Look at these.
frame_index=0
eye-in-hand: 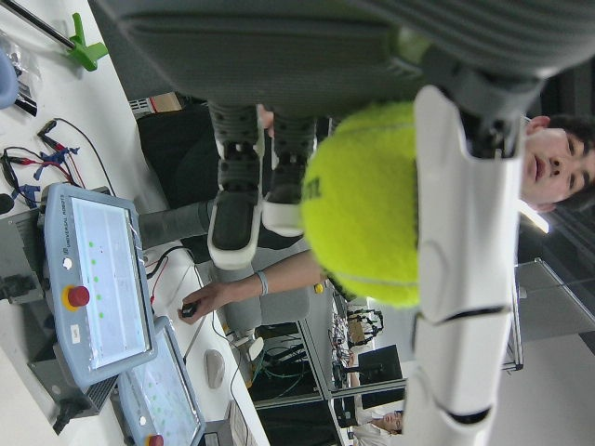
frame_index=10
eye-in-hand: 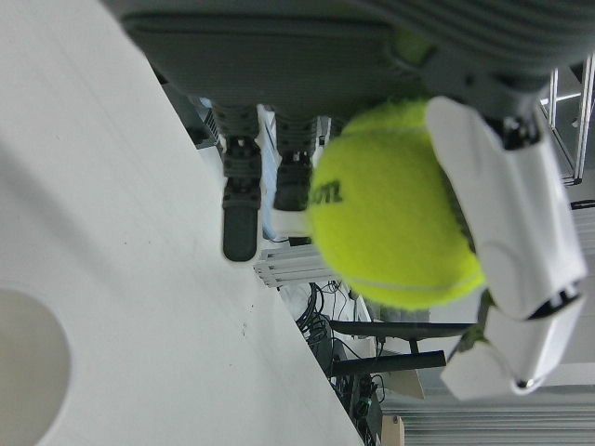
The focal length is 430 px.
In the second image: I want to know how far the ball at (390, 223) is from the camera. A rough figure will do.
roughly 10 cm

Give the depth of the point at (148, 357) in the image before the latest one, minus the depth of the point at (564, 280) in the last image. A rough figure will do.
61 cm

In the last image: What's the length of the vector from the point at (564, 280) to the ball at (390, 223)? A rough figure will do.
roughly 4 cm

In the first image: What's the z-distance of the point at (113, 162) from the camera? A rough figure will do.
roughly 88 cm

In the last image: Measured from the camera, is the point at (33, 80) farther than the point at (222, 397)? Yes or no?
no

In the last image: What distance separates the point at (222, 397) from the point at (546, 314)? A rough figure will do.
roughly 50 cm

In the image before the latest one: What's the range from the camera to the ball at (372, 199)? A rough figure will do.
roughly 9 cm

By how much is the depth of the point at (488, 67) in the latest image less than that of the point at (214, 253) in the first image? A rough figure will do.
11 cm

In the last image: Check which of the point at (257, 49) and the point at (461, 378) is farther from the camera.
the point at (461, 378)

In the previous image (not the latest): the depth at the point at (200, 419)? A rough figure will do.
roughly 87 cm

